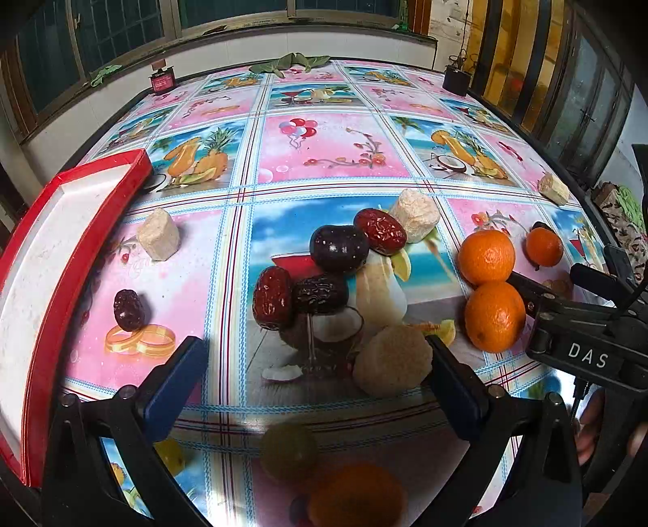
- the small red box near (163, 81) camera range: 15 in
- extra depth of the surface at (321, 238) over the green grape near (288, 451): 2 in
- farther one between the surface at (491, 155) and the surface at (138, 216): The surface at (491, 155)
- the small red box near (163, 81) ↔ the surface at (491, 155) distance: 25 in
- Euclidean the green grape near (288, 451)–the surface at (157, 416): 2 in
